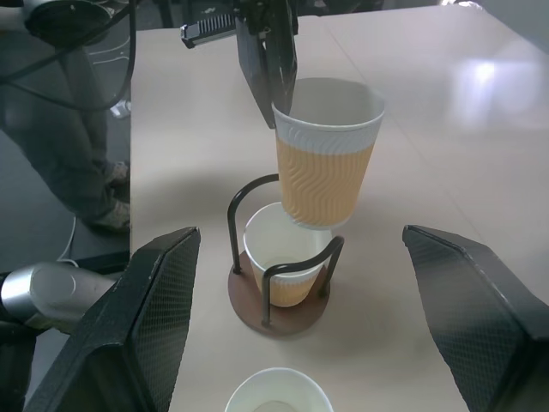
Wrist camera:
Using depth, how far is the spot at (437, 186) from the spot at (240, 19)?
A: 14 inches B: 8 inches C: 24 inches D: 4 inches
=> A
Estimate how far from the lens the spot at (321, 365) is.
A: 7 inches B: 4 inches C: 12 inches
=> C
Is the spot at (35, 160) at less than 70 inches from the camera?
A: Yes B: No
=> A
